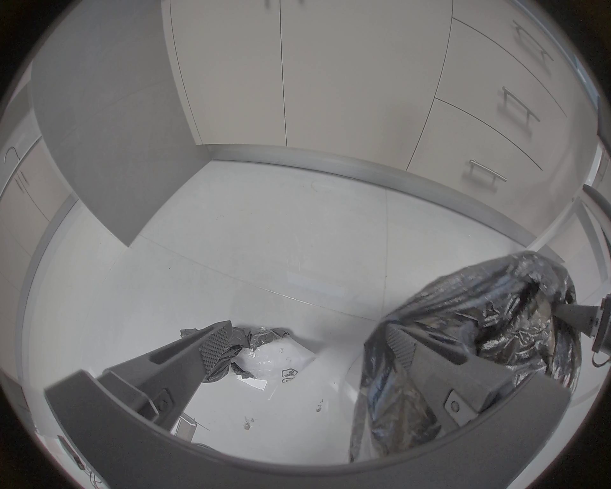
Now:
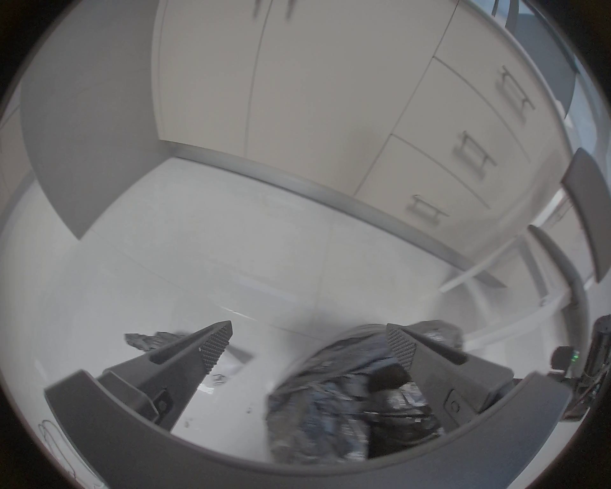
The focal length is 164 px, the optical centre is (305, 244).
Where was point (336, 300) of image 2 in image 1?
[404, 281]
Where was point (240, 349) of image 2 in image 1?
[307, 339]
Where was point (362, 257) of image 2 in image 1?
[423, 235]
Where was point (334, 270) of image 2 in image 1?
[398, 249]
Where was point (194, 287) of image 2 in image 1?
[253, 278]
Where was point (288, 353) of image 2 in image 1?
[359, 342]
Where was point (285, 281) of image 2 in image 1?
[349, 264]
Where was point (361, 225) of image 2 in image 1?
[416, 201]
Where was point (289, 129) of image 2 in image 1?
[330, 108]
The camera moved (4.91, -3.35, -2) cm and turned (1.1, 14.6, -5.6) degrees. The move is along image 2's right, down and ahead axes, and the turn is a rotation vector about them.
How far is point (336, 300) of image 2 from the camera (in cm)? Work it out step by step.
Same point in image 1: (404, 281)
Lens distortion: too large to triangulate
Estimated depth ≈ 41.4 cm
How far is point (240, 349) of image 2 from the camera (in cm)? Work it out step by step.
Same point in image 1: (307, 339)
Lens distortion: too large to triangulate
Estimated depth ≈ 29.0 cm
